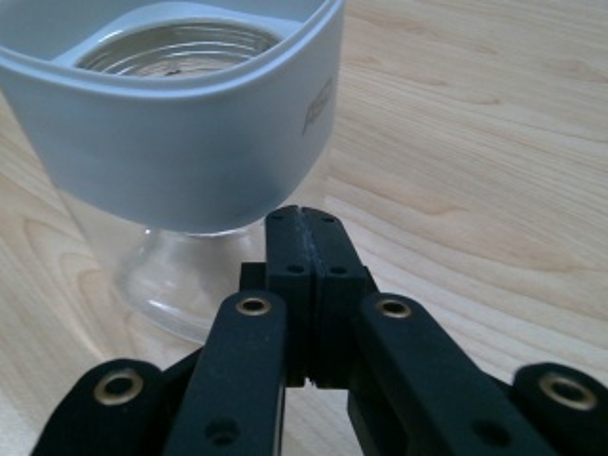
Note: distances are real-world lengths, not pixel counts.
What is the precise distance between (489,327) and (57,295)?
165mm

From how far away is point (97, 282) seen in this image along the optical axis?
0.526 feet

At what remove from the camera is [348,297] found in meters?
0.08

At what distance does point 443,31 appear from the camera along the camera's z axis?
31.1cm

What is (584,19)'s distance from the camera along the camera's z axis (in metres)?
0.33

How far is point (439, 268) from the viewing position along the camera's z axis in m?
0.17

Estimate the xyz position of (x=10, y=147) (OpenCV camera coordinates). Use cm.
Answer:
(-16.1, -4.4, 21.1)

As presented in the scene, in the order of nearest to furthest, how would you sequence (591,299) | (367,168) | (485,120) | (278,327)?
(278,327), (591,299), (367,168), (485,120)

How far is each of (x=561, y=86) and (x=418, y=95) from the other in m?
0.09

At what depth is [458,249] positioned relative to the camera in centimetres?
18.0

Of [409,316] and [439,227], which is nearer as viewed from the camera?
[409,316]

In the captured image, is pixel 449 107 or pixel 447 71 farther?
pixel 447 71

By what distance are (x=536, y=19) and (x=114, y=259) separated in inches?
13.59

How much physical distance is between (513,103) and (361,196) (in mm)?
125

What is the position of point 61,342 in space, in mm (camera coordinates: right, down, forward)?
(-89, 42, 143)

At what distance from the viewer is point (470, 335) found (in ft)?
0.51

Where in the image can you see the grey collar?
[177,133]

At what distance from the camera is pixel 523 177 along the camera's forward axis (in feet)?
0.69
